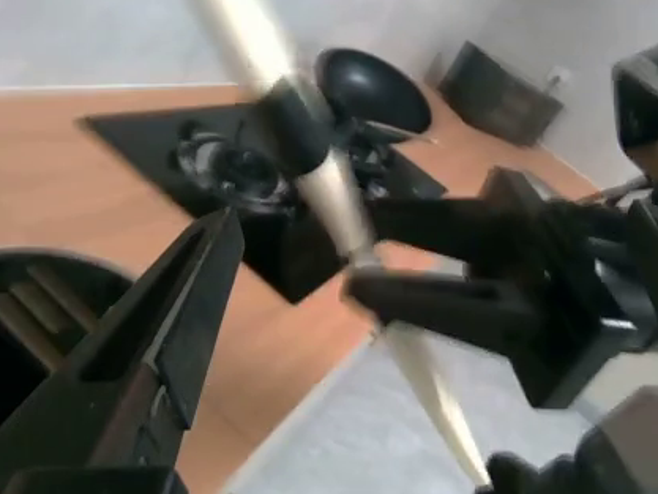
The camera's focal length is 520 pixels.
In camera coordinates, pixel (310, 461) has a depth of 140.9 cm.
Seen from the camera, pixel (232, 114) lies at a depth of 86.7 cm.
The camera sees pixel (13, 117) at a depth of 63.5 cm.
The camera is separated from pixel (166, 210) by 63.6 cm.
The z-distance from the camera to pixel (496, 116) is 147.3 cm.
